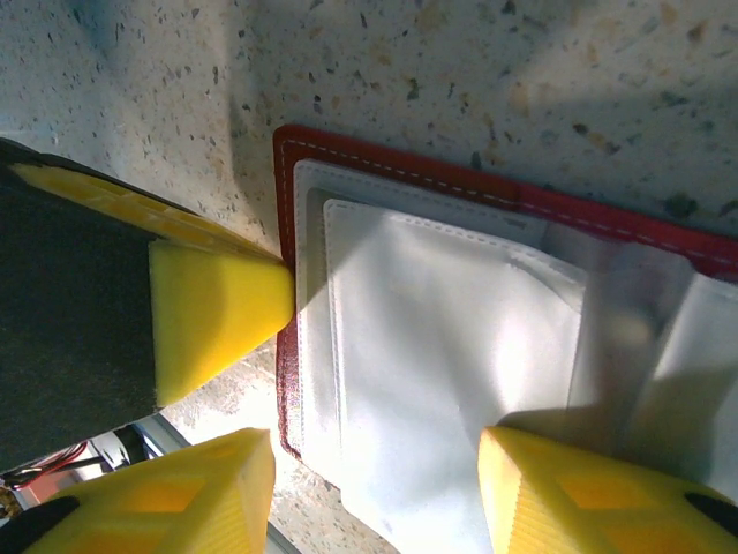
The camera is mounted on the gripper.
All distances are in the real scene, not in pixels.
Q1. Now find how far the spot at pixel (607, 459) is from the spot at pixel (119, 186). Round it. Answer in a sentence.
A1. I get 12 cm.

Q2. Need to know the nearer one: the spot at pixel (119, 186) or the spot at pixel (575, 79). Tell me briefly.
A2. Going with the spot at pixel (575, 79).

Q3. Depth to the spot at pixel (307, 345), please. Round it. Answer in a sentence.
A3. I'd say 12 cm.

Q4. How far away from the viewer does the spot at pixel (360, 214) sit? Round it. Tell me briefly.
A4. Close to 9 cm.

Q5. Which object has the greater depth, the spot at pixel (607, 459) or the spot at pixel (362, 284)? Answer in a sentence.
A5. It's the spot at pixel (362, 284).

